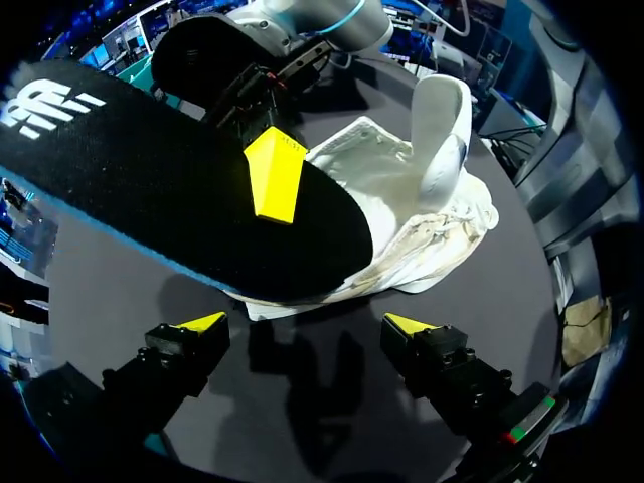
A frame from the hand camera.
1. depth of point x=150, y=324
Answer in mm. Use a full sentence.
The distance between the lens and point x=150, y=324 is 167mm.
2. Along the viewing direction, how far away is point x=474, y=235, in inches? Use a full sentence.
Relative to the camera, point x=474, y=235 sits at a depth of 6.1in.
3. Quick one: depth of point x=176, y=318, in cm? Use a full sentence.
Point x=176, y=318 is at a depth of 17.3cm.
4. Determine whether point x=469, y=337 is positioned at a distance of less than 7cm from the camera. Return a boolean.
false
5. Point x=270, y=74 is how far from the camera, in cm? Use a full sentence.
Along the camera's viewing axis, point x=270, y=74 is 9.8cm out.
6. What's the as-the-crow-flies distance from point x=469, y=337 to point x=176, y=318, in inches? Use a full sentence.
Measured point to point, point x=469, y=337 and point x=176, y=318 are 12.1in apart.
